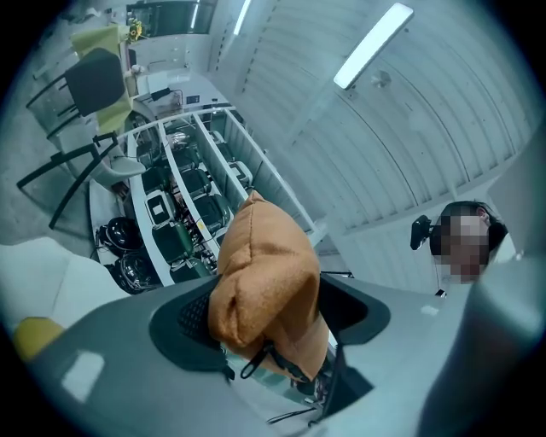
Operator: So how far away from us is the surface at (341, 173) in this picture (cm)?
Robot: Its depth is about 175.1 cm.
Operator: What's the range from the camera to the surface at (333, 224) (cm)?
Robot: 204.4 cm from the camera.
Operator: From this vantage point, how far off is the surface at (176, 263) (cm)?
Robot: I'd estimate 78.5 cm.
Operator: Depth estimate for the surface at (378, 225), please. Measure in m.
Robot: Its depth is about 1.479 m.
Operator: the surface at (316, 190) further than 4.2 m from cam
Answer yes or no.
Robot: no
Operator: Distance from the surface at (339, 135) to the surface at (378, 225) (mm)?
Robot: The distance is about 1354 mm.
